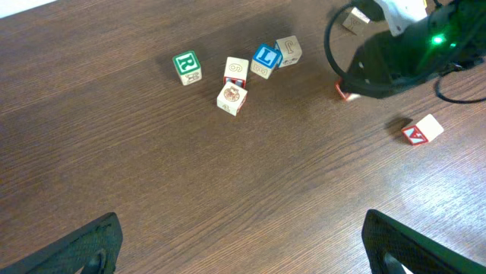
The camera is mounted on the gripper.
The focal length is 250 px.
> how much do we shift the wrist sideways to center the fingers on the pale block at (231, 97)
In meters, please. Tell me briefly.
Best guess: 0.015 m to the left.
> How much approach distance remains between the fingertips and the pale block at (231, 97), in meters? Tell me briefly.
0.242 m from the fingertips.
> need to line up on the blue block at (267, 55), how much each way
In meters, please. Reply in plain English.
Needs 0.033 m to the right and 0.023 m up to point at the blue block at (267, 55).
> What is the forward (approach-axis) distance from the jaw tips to the blue block at (267, 55), in meters? Tell me briefly.
0.286 m forward.
